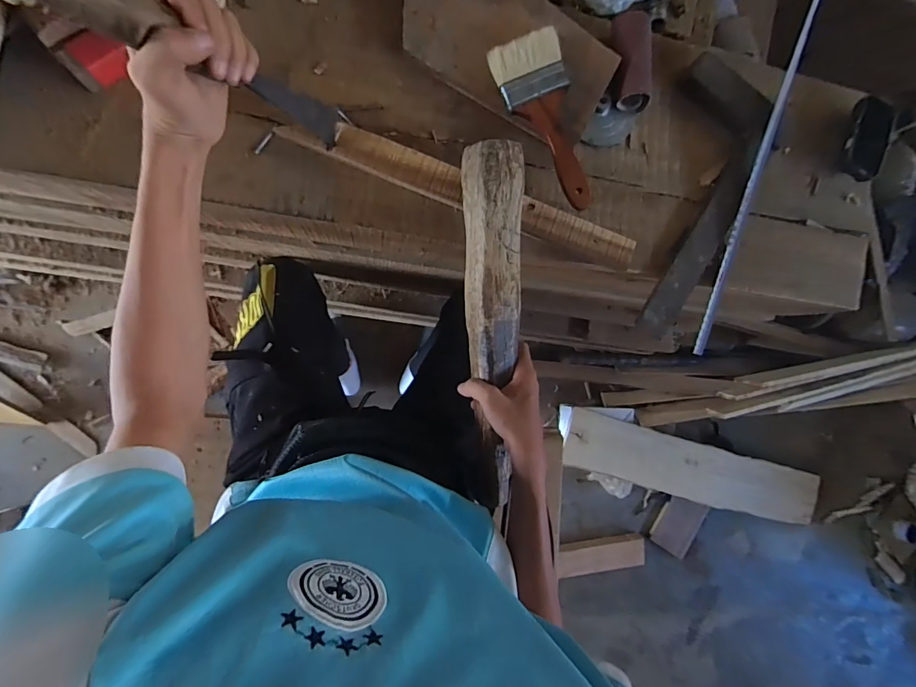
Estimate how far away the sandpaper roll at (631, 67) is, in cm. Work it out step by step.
Endpoints: (632, 9), (631, 113)
True span ≈ 11.9 cm
Span in the image = √((632 − 631)² + (113 − 9)²) = 104 px
Focal length ≈ 420 px
Depth = focal length × true span / span in the image = 420 × 11.9 / 104 = 48.1 cm
